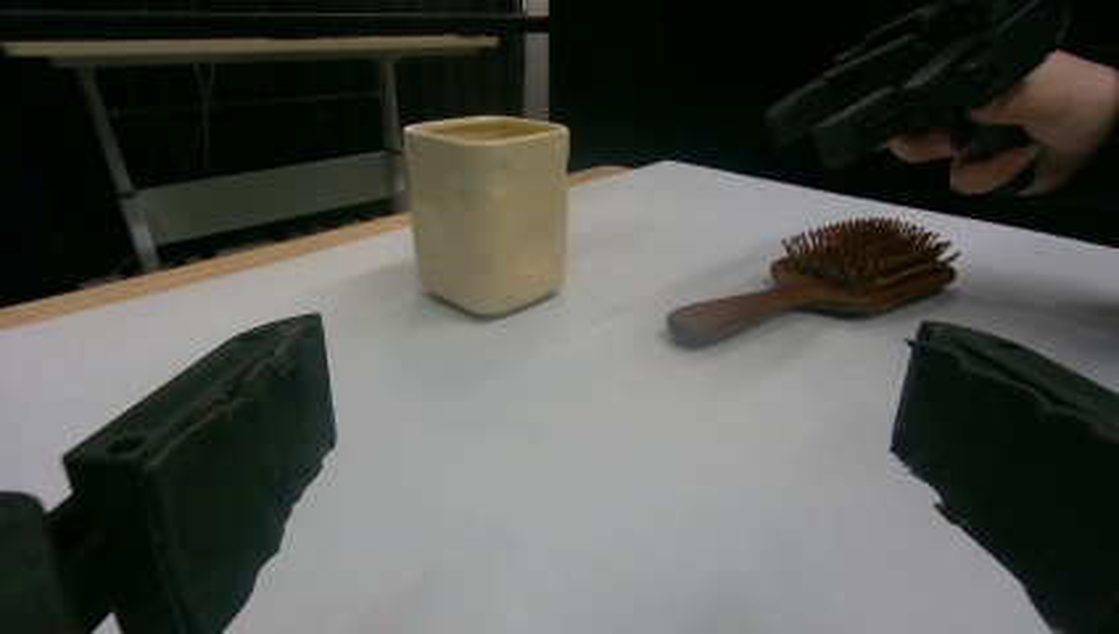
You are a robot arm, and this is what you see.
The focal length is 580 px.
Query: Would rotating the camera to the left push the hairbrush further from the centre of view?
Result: yes
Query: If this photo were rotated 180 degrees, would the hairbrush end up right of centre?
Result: no
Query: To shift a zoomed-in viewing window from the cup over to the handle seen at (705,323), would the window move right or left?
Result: right
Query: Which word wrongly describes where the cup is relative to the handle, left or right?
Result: right
